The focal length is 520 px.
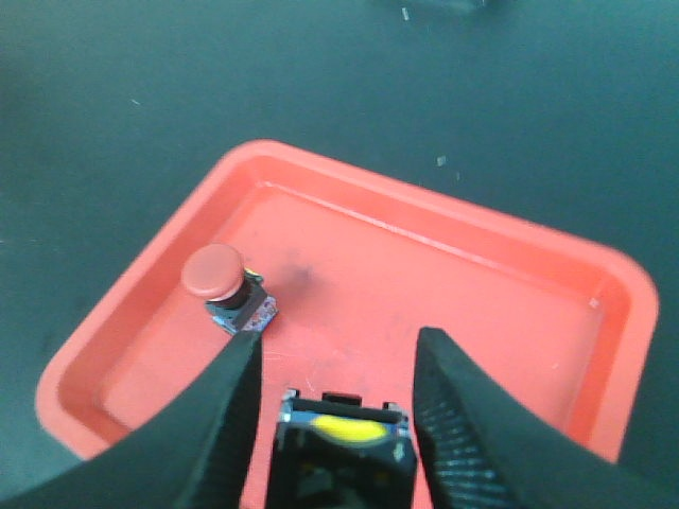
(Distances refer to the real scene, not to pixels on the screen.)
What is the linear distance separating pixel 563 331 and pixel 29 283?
1.361 feet

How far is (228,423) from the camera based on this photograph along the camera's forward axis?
85 millimetres

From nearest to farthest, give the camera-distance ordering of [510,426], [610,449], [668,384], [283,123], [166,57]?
[510,426]
[610,449]
[668,384]
[283,123]
[166,57]

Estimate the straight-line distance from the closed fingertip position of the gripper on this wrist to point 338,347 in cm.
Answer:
24.2

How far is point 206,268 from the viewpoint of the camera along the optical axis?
0.319 meters

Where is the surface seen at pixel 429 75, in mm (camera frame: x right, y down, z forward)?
(89, -157, 504)

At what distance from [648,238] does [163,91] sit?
0.470 m

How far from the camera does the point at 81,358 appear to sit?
0.358m

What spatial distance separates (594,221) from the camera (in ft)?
1.260

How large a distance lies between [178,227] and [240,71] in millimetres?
229

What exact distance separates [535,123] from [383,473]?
1.328ft

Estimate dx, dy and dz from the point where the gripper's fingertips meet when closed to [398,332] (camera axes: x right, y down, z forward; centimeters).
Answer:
(4.2, 3.4, 23.7)

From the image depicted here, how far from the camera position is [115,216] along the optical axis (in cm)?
46.7

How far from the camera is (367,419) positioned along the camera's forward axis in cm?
10.5

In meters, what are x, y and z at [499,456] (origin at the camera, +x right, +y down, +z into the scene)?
(0.022, 0.029, 0.071)

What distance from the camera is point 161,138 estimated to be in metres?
0.516

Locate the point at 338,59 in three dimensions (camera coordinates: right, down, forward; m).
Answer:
(0.002, -0.184, 0.540)

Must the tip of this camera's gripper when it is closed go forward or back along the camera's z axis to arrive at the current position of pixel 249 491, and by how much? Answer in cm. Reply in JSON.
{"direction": "forward", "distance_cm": 19.5}

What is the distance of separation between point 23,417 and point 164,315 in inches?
4.55

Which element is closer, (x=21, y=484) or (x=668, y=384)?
(x=668, y=384)

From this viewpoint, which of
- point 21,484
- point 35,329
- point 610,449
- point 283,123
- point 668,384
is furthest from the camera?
point 283,123

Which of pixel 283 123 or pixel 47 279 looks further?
pixel 283 123

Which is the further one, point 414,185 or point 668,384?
point 414,185

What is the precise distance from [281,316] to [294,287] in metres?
0.024

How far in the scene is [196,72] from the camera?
22.32 inches

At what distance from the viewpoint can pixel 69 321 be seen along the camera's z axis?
1.348ft

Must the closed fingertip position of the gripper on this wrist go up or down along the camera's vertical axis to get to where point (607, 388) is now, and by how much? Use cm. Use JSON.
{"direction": "down", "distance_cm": 5.3}
